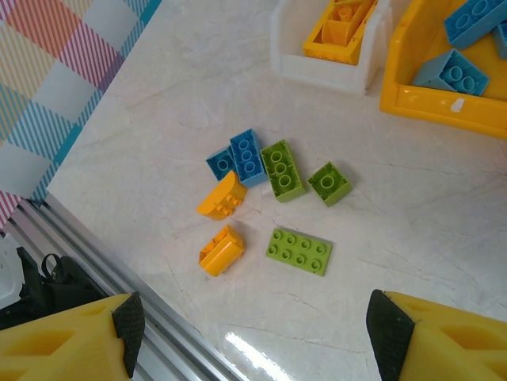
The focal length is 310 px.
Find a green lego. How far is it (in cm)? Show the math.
Location: (306, 253)
Edges: (270, 241), (328, 260)
Apparent span = √((328 - 270)² + (260 - 241)²) = 61 px
Actual span ≈ 6.3 cm
Depth = focal length · actual span / apparent span = 310 · 6.3 / 61 = 32.0 cm
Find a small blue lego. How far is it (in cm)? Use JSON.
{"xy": [449, 71], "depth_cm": 27.8}
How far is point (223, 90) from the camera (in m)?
0.451
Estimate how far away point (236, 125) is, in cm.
41.7
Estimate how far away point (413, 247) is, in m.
0.278
